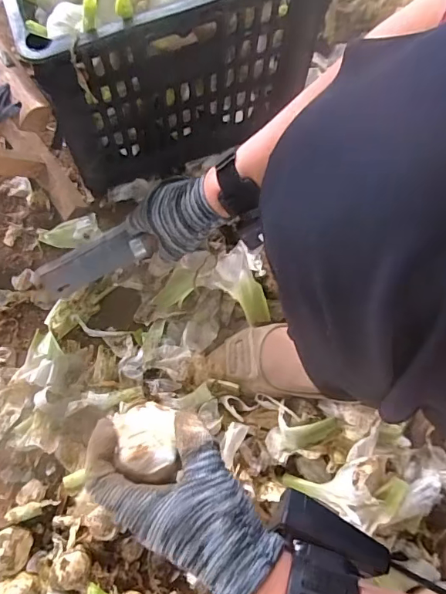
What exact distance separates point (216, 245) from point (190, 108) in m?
0.164

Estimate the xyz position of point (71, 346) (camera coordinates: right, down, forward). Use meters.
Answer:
(-0.189, 0.062, 0.525)

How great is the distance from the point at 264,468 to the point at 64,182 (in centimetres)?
43.7

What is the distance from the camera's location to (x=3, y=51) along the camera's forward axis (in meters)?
0.408

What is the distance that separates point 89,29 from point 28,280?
28.6cm

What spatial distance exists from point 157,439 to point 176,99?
0.386 m

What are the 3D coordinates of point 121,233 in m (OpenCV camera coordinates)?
(-0.123, -0.074, 0.520)

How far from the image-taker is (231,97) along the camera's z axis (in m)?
0.545

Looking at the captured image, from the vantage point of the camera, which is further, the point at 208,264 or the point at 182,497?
the point at 208,264

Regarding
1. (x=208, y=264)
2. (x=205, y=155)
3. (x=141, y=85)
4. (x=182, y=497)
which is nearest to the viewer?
(x=182, y=497)

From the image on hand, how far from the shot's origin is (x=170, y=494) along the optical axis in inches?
10.56

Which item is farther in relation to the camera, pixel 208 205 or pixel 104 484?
pixel 208 205

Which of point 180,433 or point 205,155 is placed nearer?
point 180,433

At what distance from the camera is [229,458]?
1.594 feet

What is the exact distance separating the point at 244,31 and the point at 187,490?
0.423 m

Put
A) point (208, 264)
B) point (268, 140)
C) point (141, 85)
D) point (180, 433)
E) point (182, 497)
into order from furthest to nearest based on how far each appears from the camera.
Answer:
point (208, 264) → point (141, 85) → point (268, 140) → point (180, 433) → point (182, 497)

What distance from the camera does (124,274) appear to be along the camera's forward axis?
55.9cm

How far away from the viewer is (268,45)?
19.37 inches

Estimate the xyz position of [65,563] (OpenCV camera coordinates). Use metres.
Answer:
(-0.165, 0.277, 0.430)

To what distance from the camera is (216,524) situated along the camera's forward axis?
0.255m

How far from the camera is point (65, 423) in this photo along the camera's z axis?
485 mm

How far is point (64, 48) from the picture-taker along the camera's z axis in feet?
1.281

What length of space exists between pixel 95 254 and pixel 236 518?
0.366 metres
